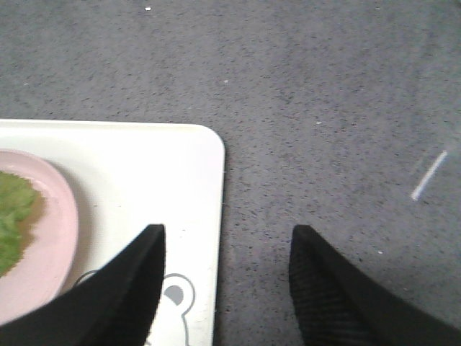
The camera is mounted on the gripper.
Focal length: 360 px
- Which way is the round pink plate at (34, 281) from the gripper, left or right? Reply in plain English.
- To reach the round pink plate at (34, 281), the hand has to go left.
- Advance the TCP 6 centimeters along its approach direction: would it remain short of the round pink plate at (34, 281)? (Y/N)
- Y
